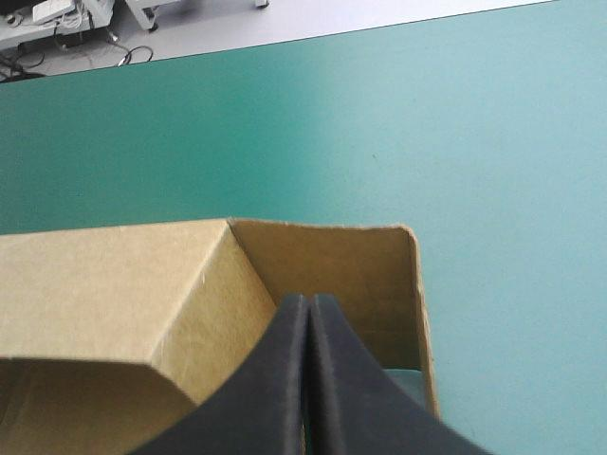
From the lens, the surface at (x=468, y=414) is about 13.4 in away.
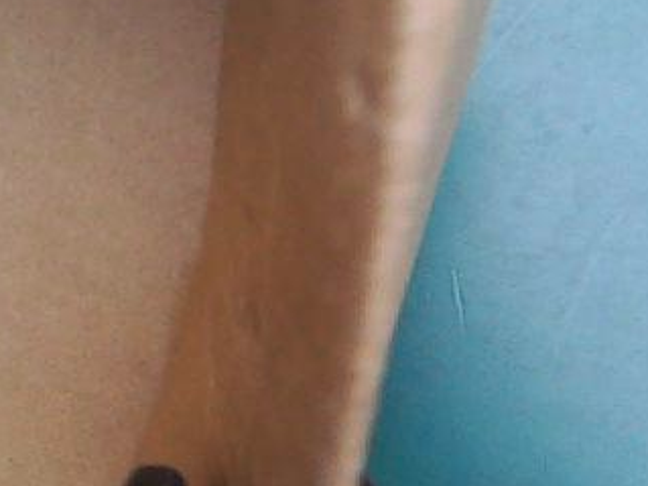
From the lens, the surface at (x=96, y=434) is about 7.5 in away.
